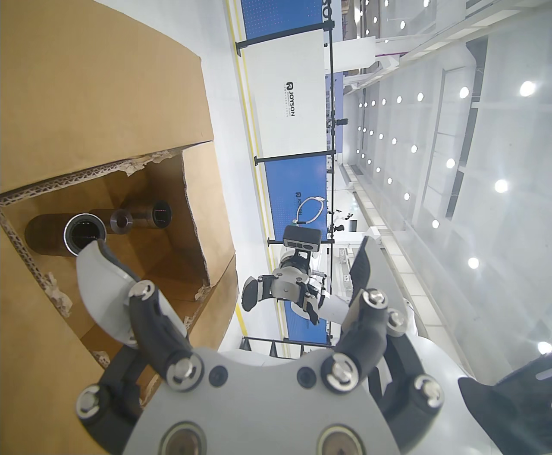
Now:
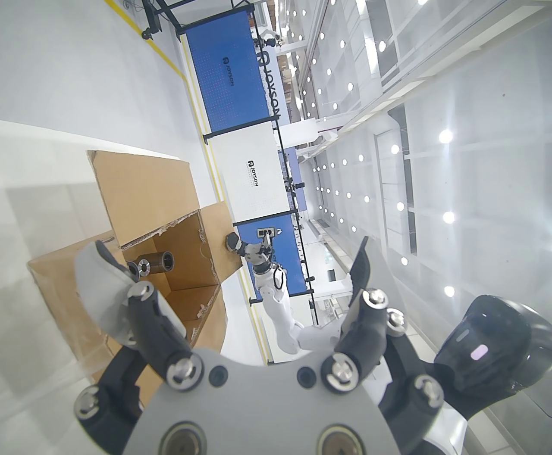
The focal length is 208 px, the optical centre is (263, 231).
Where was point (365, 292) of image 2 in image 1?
on the gripper
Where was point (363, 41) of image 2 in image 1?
out of view
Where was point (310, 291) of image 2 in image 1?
[331, 241]
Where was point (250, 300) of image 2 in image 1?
[268, 241]
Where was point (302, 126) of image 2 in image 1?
[357, 46]
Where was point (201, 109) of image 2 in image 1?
[235, 6]
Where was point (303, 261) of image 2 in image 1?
[330, 211]
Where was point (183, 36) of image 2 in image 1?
out of view
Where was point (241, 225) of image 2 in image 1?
[267, 162]
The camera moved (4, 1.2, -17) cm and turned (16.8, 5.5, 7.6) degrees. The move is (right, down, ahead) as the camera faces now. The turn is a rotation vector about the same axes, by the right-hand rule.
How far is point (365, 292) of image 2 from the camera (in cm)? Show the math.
Match in image 1: it moves with the camera, so can't triangulate
Estimated depth ≈ 8.3 cm
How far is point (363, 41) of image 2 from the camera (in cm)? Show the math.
Match in image 1: out of view, so can't triangulate
Estimated depth ≈ 428.3 cm
